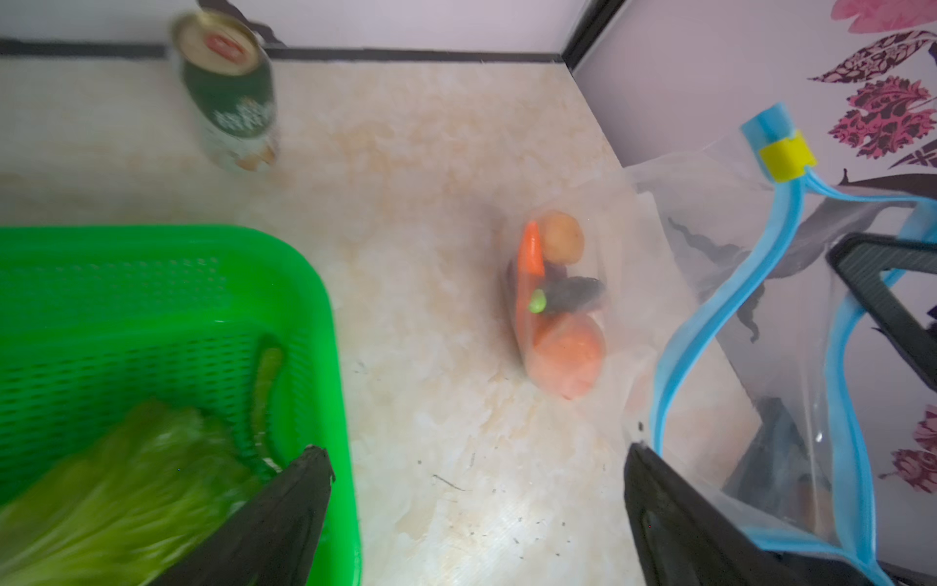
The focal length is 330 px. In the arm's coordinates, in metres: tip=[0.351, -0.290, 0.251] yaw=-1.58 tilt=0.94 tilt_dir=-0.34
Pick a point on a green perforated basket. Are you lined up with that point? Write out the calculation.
Green perforated basket: at (141, 312)
Going straight down, the gripper lands at: (362, 443)
Gap right in the image ≈ -0.170 m
Gap up in the image ≈ 0.086 m
Image right, in the arm's axes = (cos(yaw), sin(yaw)) = (cos(-1.58), sin(-1.58)) = (-0.009, -1.000)
Image up, in the arm's axes = (-sin(yaw), cos(yaw)) = (1.000, -0.009)
Move = gap right × image right + gap up × image up = -0.170 × (-0.009, -1.000) + 0.086 × (1.000, -0.009) = (0.088, 0.169) m
New position = tip + move = (0.351, -0.290) + (0.088, 0.169) = (0.439, -0.121) m
Length of the move = √(0.088² + 0.169²) = 0.191 m
Lined up (within 0.02 m)? 0.191 ≥ 0.02, so no
